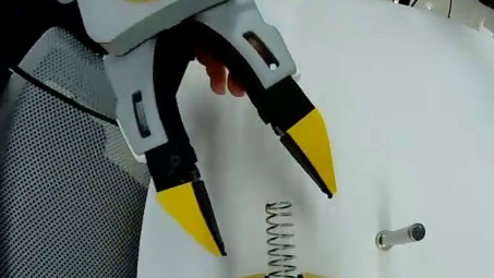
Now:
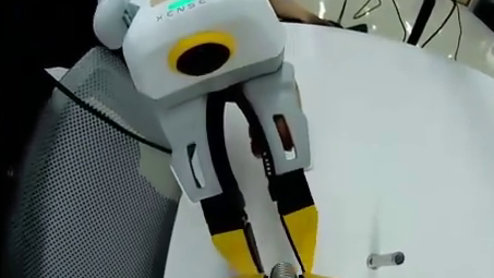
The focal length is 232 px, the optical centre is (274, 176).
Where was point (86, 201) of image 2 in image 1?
[51, 192]
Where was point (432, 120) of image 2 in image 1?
[434, 76]
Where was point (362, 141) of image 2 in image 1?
[357, 99]
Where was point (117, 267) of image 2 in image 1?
[90, 264]
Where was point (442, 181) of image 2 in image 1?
[454, 141]
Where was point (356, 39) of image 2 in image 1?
[341, 2]
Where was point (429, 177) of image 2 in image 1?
[438, 136]
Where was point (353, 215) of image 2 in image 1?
[355, 183]
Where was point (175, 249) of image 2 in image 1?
[149, 239]
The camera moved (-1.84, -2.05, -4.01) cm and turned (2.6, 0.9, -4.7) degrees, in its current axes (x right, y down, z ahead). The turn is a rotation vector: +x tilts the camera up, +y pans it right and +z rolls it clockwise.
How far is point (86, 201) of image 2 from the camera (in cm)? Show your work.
Match in image 1: (51, 192)
Lens distortion: too large to triangulate
Depth by eye: about 16.9 cm
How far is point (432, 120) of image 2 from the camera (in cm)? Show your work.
Match in image 1: (434, 76)
Lens distortion: too large to triangulate
Depth by eye: about 28.5 cm
